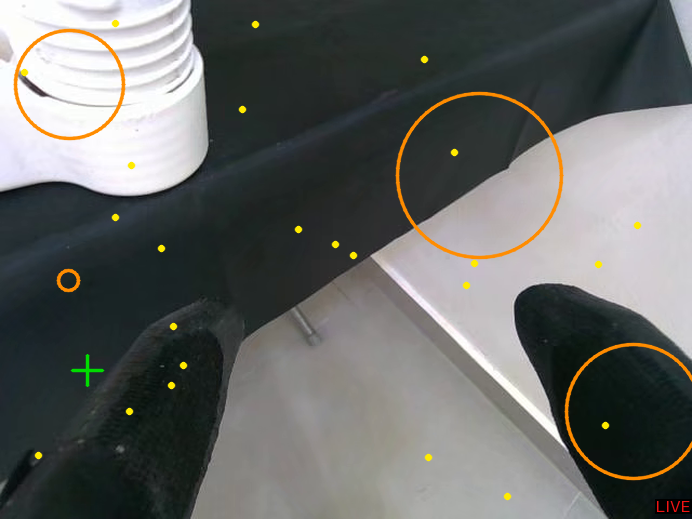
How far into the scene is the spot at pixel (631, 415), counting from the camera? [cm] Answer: 6.5 centimeters
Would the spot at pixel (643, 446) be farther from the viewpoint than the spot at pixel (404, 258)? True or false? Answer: False
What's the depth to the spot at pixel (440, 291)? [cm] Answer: 83.4 centimeters
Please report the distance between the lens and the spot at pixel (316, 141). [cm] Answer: 20.2 centimeters
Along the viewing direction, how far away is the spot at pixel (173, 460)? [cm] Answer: 6.4 centimeters
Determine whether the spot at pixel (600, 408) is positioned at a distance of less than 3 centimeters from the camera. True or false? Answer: False
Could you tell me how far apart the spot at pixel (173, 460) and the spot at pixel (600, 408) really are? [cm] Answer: 6.7 centimeters
